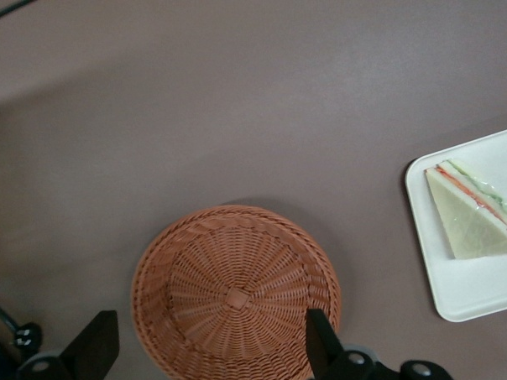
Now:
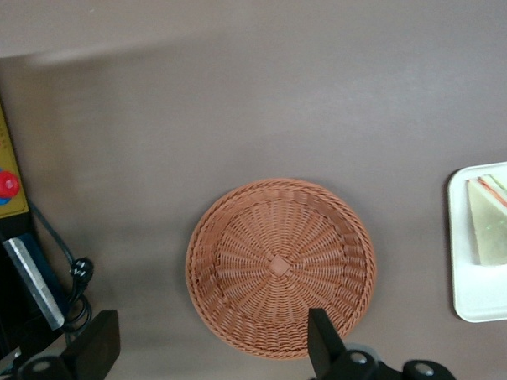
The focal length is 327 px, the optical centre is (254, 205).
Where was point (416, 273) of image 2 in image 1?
[388, 280]
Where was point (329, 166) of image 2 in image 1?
[271, 181]
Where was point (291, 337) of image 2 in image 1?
[265, 372]
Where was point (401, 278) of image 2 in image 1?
[373, 288]
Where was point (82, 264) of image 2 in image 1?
[26, 332]
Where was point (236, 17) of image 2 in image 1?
[137, 36]
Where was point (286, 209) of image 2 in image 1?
[233, 236]
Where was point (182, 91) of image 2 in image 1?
[96, 127]
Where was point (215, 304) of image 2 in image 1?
[175, 351]
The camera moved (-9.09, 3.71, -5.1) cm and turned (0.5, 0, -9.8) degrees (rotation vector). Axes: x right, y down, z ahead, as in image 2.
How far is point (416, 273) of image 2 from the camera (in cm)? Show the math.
In image 1: (388, 280)
Lens distortion: small
Without the rotation = (388, 280) rotated by (-0.5, 0, 9.8) degrees = (373, 305)
Disparity in x = 373 − 416 = -43 px
Pixels from centre = 373 − 254 = 119 px
Depth = (focal length × move right − pixels from centre × move ahead) ÷ disparity = (327 × (-9.09) − 119 × (-5.1)) ÷ (-43) = (-2972.43 − (-606.9)) ÷ (-43) = -2365.53 ÷ (-43) = 55.0 cm
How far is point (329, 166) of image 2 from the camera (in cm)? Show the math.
In image 1: (271, 181)
Lens distortion: small
Without the rotation = (271, 181) rotated by (-0.5, 0, 9.8) degrees = (275, 187)
Disparity in x = 275 − 329 = -54 px
Pixels from centre = 275 − 254 = 21 px
Depth = (focal length × move right − pixels from centre × move ahead) ÷ disparity = (327 × (-9.09) − 21 × (-5.1)) ÷ (-54) = (-2972.43 − (-107.1)) ÷ (-54) = -2865.33 ÷ (-54) = 53.1 cm
